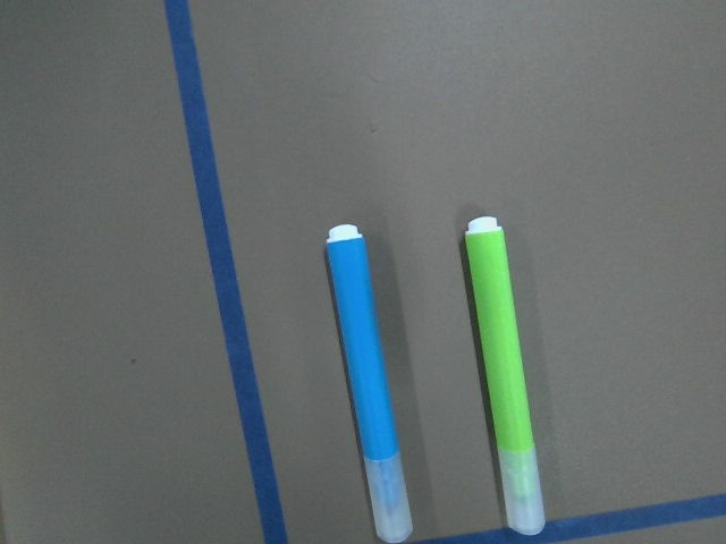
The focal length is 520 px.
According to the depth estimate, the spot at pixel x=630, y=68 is twenty-two centimetres from the camera.
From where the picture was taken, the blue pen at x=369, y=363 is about twenty-one centimetres away.
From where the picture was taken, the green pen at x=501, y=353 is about twenty-one centimetres away.
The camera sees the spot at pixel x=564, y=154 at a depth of twenty-two centimetres.
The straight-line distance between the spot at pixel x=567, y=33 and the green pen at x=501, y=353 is fourteen centimetres.
